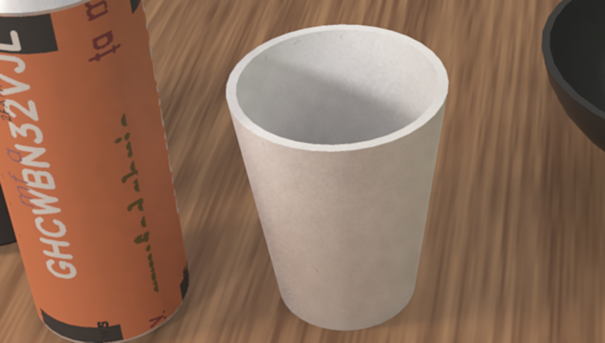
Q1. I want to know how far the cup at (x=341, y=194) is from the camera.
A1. 34.5 cm

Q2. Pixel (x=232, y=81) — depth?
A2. 36.3 cm

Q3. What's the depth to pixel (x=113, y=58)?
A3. 32.9 cm

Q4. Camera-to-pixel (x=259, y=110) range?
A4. 38.1 cm

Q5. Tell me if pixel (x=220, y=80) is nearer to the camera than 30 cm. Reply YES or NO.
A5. NO

